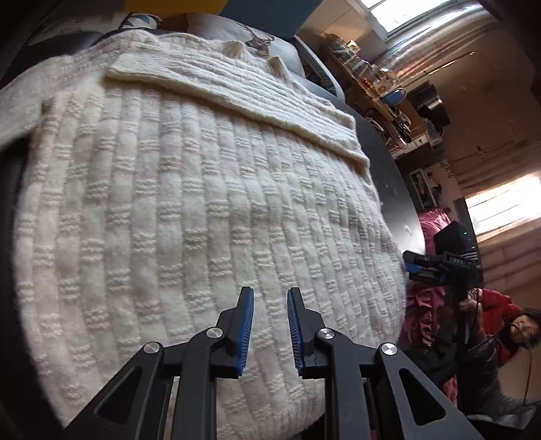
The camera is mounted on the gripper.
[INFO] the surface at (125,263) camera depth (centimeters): 10.3
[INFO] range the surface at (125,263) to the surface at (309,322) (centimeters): 10.8
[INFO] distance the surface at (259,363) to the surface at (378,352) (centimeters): 9.4
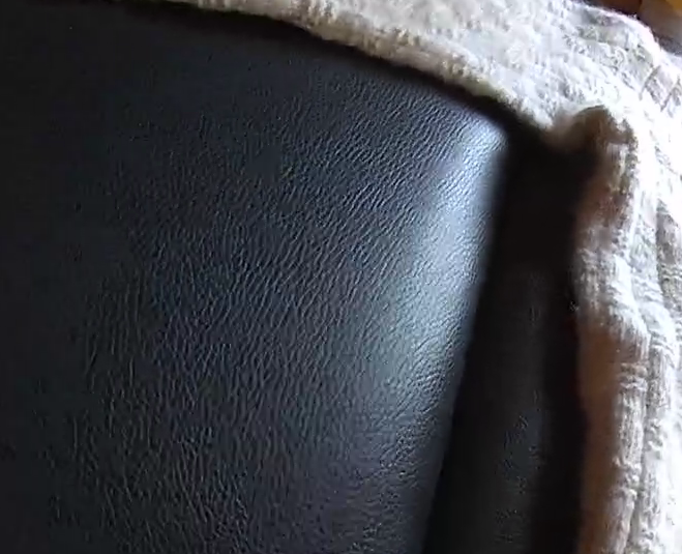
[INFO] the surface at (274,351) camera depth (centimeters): 15.5
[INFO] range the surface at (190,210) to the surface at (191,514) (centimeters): 7.6
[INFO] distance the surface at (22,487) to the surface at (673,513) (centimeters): 17.6
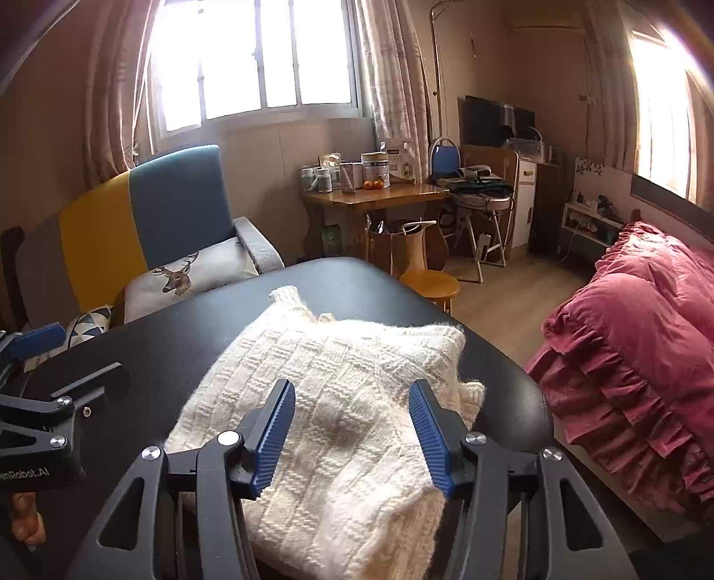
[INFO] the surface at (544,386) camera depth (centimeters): 51.7
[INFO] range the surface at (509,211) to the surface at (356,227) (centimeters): 100.0
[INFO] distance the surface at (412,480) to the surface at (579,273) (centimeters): 222.6
